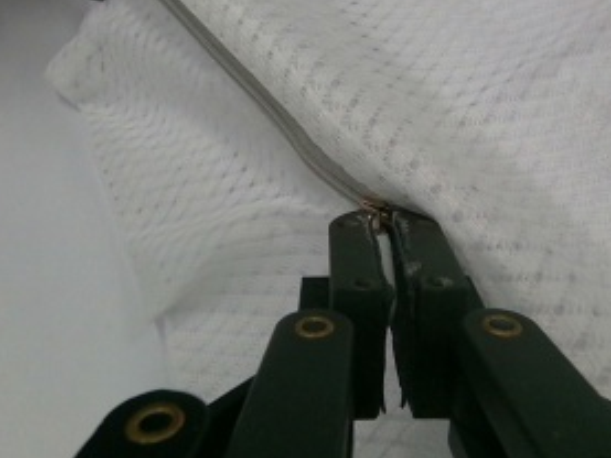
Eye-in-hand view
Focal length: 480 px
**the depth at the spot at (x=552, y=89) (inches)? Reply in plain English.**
I'd say 5.3 inches.

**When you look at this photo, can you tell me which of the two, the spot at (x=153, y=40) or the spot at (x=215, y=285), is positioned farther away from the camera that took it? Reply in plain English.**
My answer is the spot at (x=153, y=40).

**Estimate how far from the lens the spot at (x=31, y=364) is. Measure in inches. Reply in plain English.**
6.5 inches.

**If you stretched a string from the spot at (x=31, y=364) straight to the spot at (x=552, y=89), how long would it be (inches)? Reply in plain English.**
About 7.3 inches apart.

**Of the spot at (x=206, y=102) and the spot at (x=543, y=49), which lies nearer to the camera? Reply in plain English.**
The spot at (x=543, y=49) sits closer.

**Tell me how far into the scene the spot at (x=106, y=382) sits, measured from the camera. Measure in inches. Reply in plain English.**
Roughly 5.9 inches from the viewpoint.

